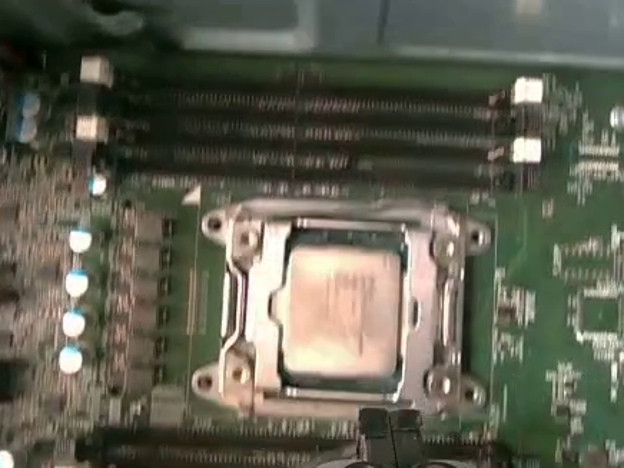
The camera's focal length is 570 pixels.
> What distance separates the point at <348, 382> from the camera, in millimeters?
I'd estimate 197 mm.
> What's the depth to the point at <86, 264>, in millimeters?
Looks like 208 mm.
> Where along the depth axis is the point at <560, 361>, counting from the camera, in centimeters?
Depth: 20 cm.
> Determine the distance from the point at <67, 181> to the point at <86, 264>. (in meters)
That's roughly 0.03 m.
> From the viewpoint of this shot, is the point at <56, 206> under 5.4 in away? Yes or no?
no
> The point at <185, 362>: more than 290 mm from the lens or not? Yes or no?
no
